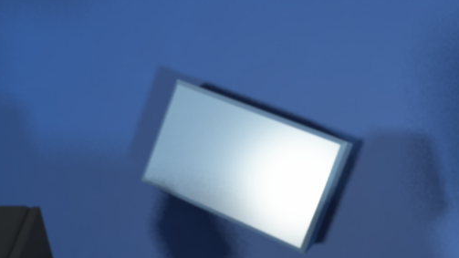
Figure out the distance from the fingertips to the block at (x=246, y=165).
approx 3.2 cm

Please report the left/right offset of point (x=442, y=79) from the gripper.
I'd say 4.7 cm to the right.

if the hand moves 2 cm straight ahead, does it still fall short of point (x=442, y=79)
yes

